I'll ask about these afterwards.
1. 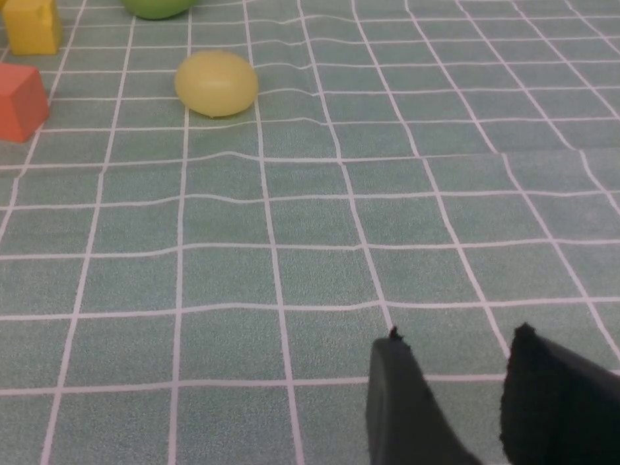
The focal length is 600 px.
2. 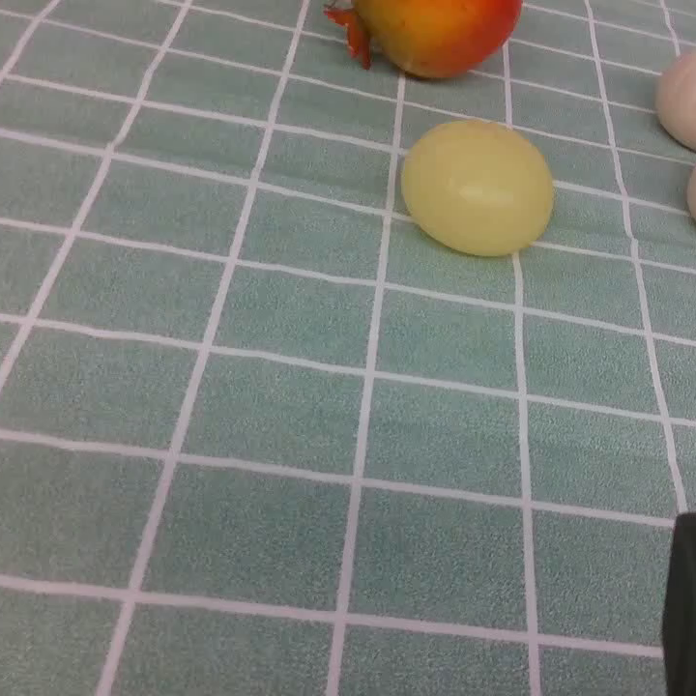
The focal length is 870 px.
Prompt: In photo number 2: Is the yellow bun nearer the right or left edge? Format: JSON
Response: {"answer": "right"}

